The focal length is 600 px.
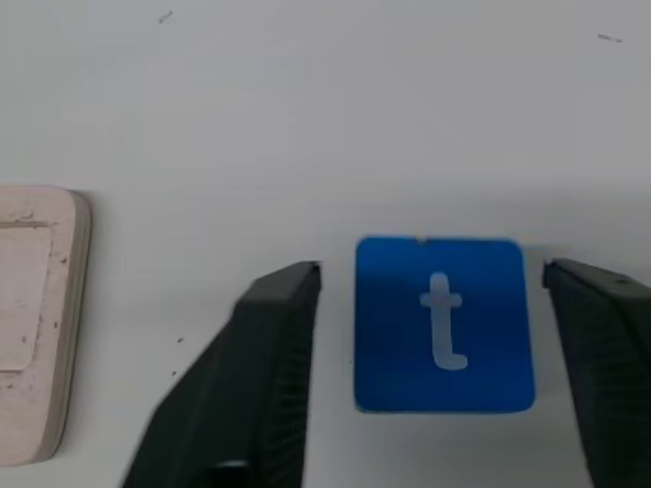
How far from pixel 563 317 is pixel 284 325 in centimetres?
4.9

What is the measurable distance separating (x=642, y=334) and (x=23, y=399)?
0.12 metres

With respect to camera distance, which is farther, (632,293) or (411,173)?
(411,173)

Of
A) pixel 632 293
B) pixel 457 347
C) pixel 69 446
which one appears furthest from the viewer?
pixel 69 446

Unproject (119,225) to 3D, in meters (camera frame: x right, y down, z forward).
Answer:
(-0.049, -0.005, 0.145)

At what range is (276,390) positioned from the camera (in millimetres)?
70

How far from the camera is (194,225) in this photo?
0.14 metres

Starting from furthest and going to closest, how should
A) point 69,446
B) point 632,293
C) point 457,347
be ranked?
point 69,446, point 457,347, point 632,293

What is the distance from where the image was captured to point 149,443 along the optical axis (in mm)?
68

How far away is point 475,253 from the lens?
0.11 m

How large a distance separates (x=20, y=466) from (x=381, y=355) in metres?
0.08

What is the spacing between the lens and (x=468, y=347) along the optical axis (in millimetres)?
107

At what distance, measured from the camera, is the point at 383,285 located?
0.11 m

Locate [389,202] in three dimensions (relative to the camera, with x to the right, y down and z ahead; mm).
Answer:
(15, -10, 135)

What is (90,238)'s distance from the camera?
0.472 ft

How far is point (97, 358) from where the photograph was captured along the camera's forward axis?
13.8 centimetres

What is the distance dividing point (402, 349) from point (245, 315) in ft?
0.13

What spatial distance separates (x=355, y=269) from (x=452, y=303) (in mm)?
19

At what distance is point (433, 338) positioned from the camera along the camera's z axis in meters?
0.11

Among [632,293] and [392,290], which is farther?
[392,290]

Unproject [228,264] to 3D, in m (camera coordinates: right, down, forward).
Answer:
(-0.022, 0.005, 0.138)
